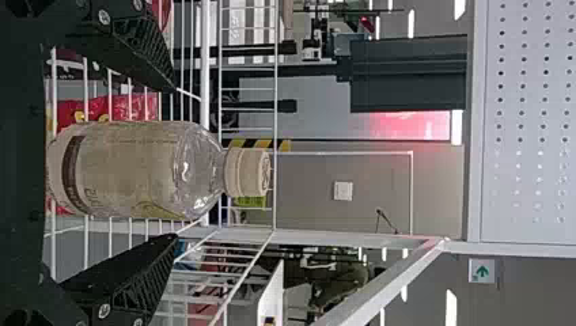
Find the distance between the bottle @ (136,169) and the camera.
About 0.16 metres
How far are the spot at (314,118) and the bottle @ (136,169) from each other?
About 1.97 metres
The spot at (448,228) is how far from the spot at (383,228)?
About 0.43 metres
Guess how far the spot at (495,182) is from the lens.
About 0.36 metres
